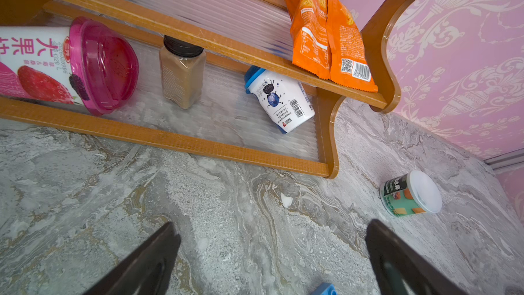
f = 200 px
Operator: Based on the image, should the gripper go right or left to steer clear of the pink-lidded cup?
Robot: right
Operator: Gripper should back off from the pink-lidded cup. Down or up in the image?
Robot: down
